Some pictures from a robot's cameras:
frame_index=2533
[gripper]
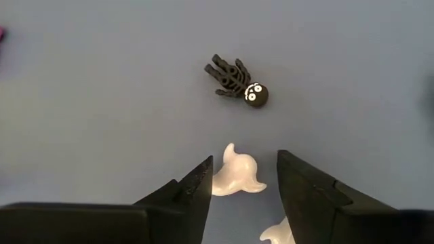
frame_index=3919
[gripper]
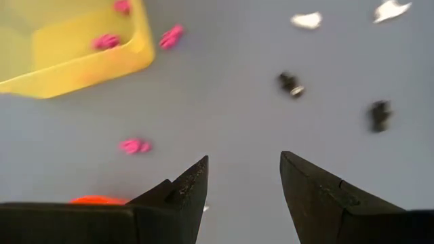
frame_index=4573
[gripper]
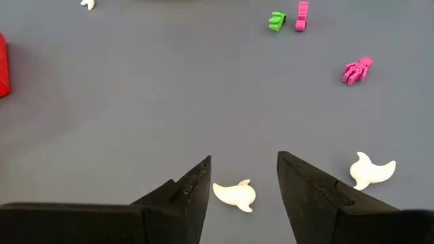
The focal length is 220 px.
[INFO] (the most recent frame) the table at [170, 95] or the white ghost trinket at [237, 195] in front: The white ghost trinket.
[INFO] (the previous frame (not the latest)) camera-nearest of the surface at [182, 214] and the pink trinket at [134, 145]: The surface at [182, 214].
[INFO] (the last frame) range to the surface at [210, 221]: 0.150 m.
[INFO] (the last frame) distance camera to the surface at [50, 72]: 0.255 m.
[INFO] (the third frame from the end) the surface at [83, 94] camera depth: 0.127 m.
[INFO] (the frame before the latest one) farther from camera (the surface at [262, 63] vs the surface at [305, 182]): The surface at [262, 63].
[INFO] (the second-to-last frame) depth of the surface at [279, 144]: 0.253 m.
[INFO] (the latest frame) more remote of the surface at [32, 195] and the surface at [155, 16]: The surface at [155, 16].
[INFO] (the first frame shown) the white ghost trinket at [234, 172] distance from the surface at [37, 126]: 0.120 m.
